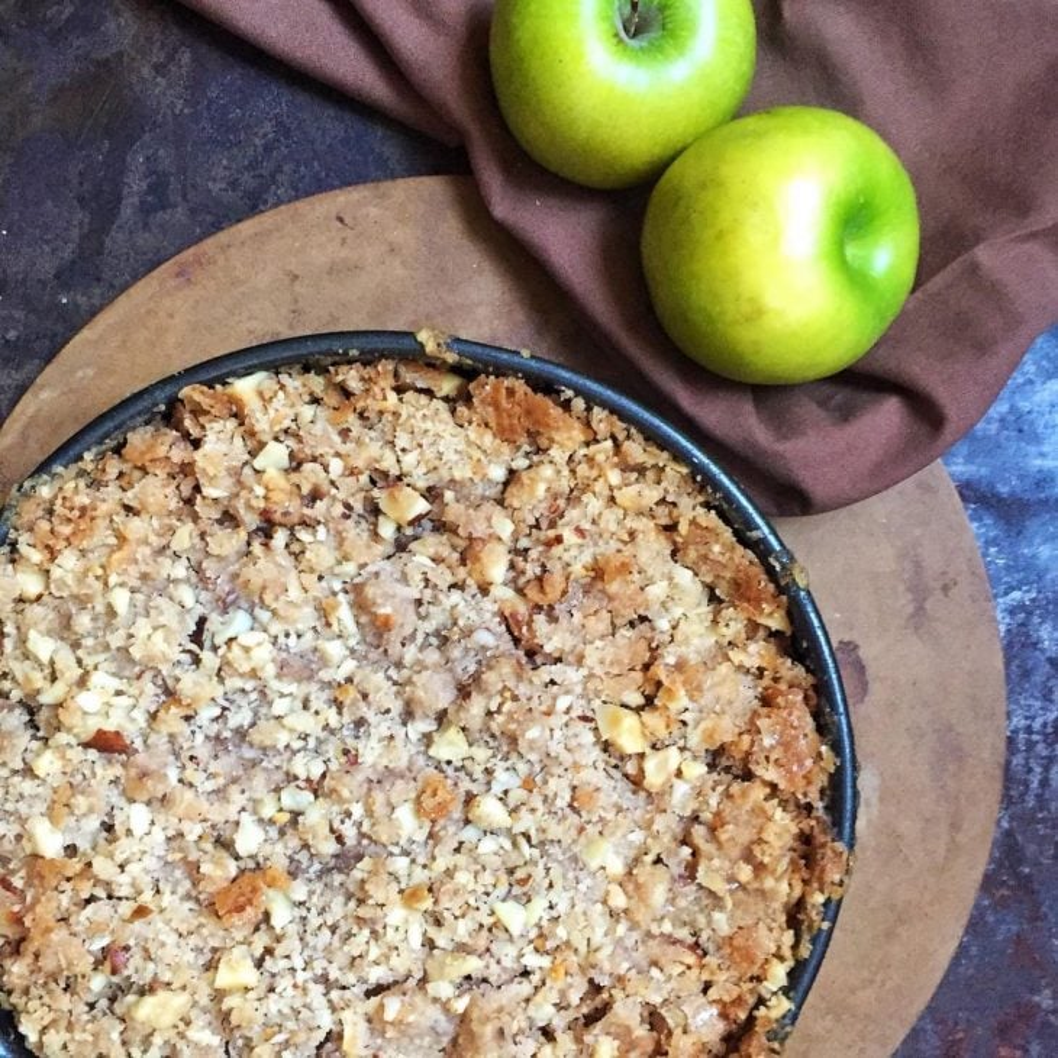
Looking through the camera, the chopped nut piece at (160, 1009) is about 48.7 centimeters away.
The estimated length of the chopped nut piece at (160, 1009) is 1.6 centimeters.
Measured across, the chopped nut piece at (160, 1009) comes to 1.0 centimeters.
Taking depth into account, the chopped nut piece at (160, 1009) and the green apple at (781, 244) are 25.8 centimeters apart.
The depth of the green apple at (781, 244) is 49.2 centimeters.
